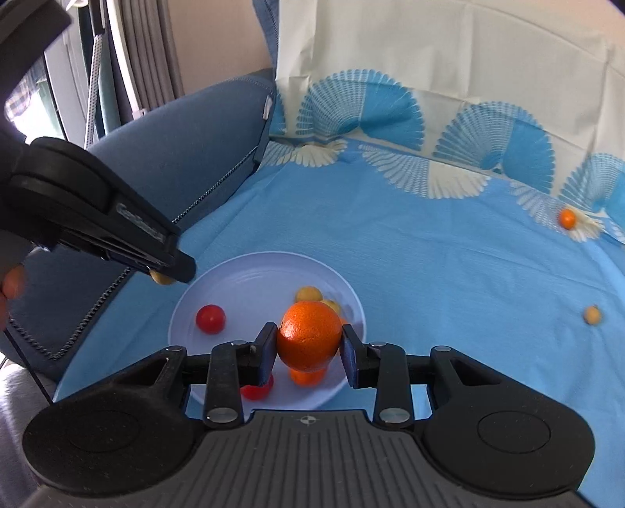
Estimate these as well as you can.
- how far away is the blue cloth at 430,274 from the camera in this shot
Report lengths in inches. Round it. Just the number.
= 13
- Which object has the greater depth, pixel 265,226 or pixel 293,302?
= pixel 265,226
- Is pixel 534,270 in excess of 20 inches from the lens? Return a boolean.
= false
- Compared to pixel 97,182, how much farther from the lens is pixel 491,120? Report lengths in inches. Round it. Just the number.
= 14
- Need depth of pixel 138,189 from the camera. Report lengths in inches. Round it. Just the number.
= 12
